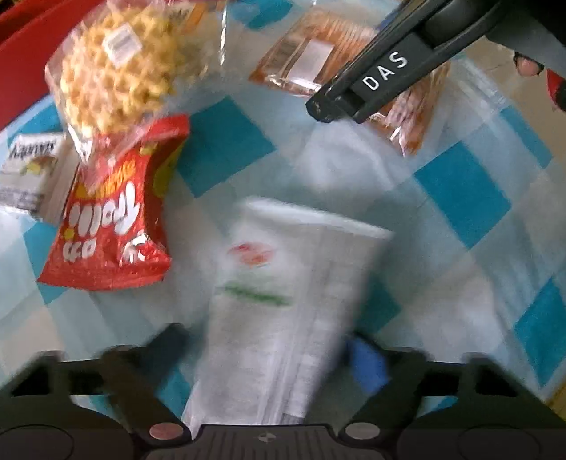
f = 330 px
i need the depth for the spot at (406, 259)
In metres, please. Close to 0.170 metres.
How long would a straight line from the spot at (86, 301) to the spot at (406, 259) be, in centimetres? They're about 17.5 centimetres apart.
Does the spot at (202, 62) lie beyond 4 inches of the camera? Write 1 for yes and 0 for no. 1
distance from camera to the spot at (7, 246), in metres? About 0.167 metres from the camera.
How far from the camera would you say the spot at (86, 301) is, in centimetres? Depth: 15.6 centimetres.
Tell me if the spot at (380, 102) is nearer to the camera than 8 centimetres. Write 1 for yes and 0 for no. 0
